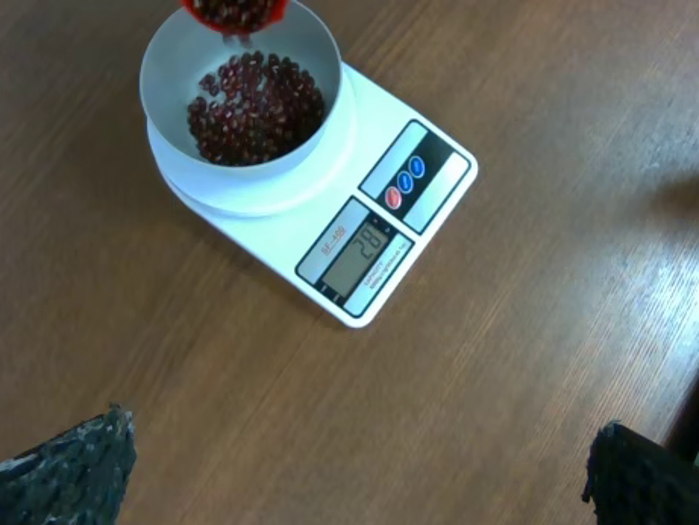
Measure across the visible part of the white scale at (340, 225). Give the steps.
Real size ≈ 15.2 cm
Edges: (242, 246), (366, 79)
Apparent size = sqrt((366 - 242)^2 + (246 - 79)^2) = 208 px
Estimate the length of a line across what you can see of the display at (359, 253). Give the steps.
Real size ≈ 5.3 cm
Edges: (332, 289), (378, 229)
Apparent size = sqrt((378 - 332)^2 + (289 - 229)^2) = 76 px
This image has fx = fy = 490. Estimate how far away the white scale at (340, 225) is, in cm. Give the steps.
Depth = focal length * real size / apparent size = 490 * 15.2 / 208 = 35.8 cm
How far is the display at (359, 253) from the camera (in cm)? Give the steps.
Depth = focal length * real size / apparent size = 490 * 5.3 / 76 = 34.2 cm
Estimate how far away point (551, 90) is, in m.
0.390
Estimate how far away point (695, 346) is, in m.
0.352
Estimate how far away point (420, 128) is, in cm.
35.8
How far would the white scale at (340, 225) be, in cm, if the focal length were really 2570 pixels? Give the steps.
Depth = focal length * real size / apparent size = 2570 * 15.2 / 208 = 187.8 cm
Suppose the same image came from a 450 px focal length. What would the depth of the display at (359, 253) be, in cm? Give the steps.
Depth = focal length * real size / apparent size = 450 * 5.3 / 76 = 31.4 cm
